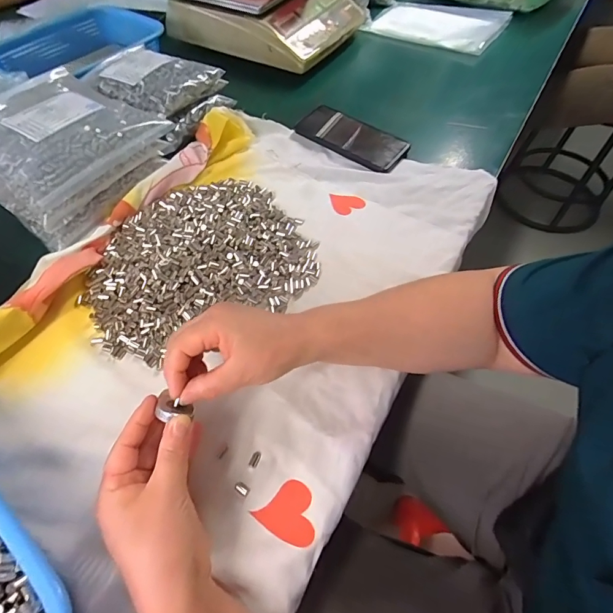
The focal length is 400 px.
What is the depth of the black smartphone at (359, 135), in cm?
59.2
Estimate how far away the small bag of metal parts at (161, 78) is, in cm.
57.6
